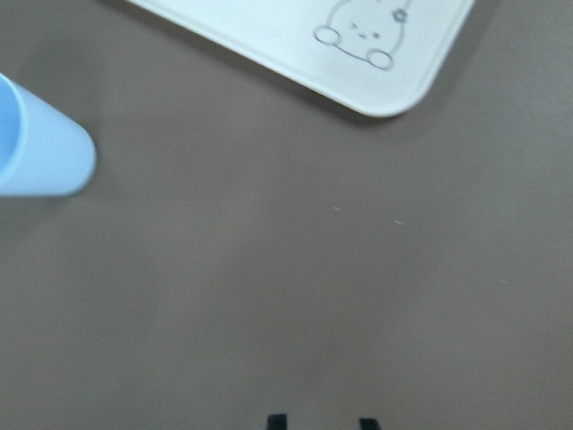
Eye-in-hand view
Judging from the image, how far is pixel column 520, row 325 from pixel column 461, row 315 in inches? Answer in a sentence.
distance from pixel column 520, row 325 to pixel column 461, row 315 is roughly 1.4 inches
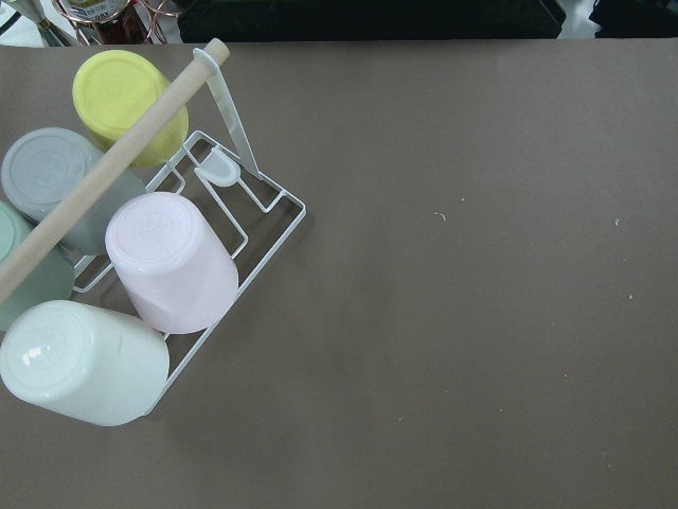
Judging from the image, how far is pixel column 433, row 98 from pixel column 73, row 398 in inches? Answer in a sentence.
distance from pixel column 433, row 98 to pixel column 73, row 398 is roughly 15.9 inches
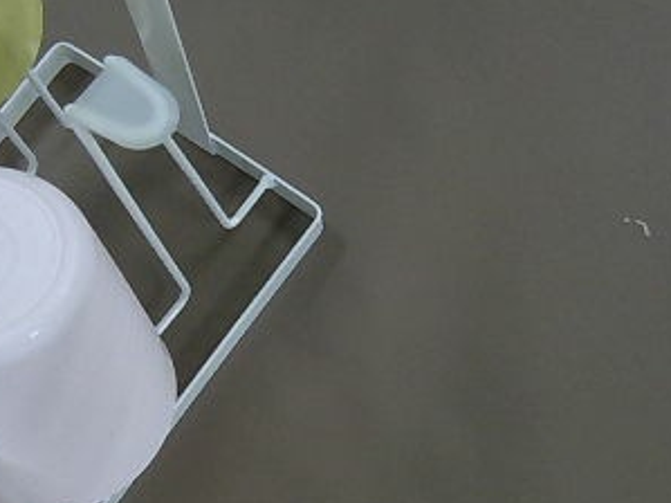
Judging from the image, how far is pixel column 589, row 230 from pixel column 207, row 450 in inches? Answer in a sentence.
distance from pixel column 589, row 230 to pixel column 207, row 450 is roughly 6.8 inches
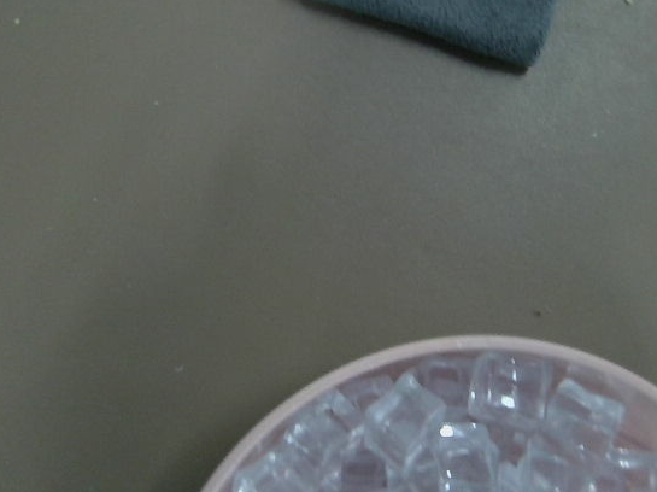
Judging from the image, how far is pixel column 552, row 242 from pixel column 12, row 452 in inches? Answer in a sentence.
distance from pixel column 552, row 242 to pixel column 12, row 452 is roughly 10.7 inches
